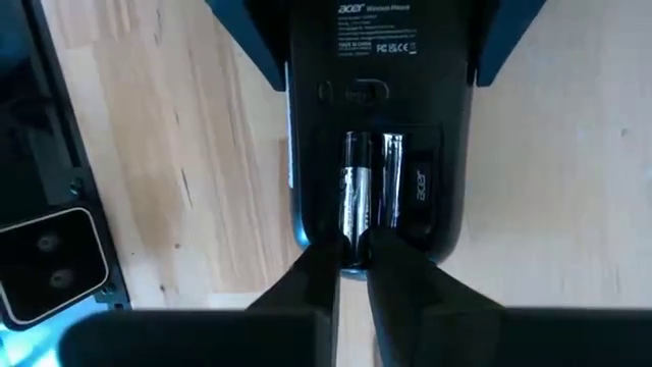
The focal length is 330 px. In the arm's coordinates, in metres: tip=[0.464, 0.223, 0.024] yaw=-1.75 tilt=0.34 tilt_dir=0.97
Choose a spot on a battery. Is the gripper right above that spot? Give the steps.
Battery: pixel (350, 199)
Going straight down, the gripper lands at: (374, 211)
Error right in the picture: about 0.000 m
Error up in the picture: about 0.016 m
Picture right, in the arm's axes = (cos(yaw), sin(yaw)) = (cos(-1.75), sin(-1.75)) = (-0.178, -0.984)
Picture up, in the arm's axes = (-sin(yaw), cos(yaw)) = (0.984, -0.178)
Move = error right * picture right + error up * picture up = 0.000 * (-0.178, -0.984) + 0.016 * (0.984, -0.178) = (0.016, -0.003) m
Target = tip + move = (0.464, 0.223) + (0.016, -0.003) = (0.480, 0.220) m
Length of the move = sqrt(0.016^2 + (-0.003)^2) = 0.016 m
Lined up (within 0.02 m)? 0.016 < 0.02, so yes
